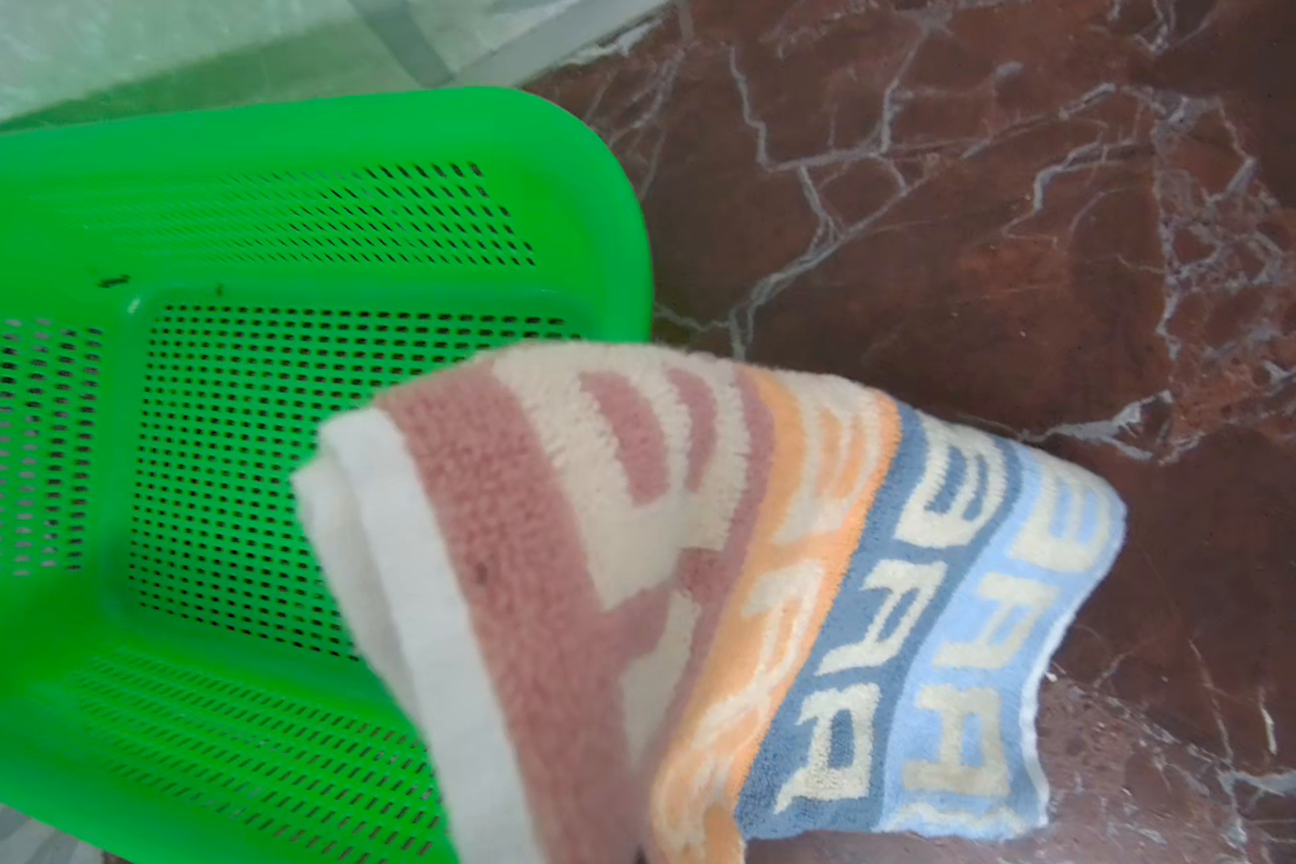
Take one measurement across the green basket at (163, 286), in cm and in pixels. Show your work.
True size ≈ 27.5 cm
Edges: (98, 846), (330, 100)
Size in the image = √((330 - 98)² + (846 - 100)²) = 781 px
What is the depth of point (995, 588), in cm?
17.6
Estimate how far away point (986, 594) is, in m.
0.176
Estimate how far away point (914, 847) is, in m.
0.238
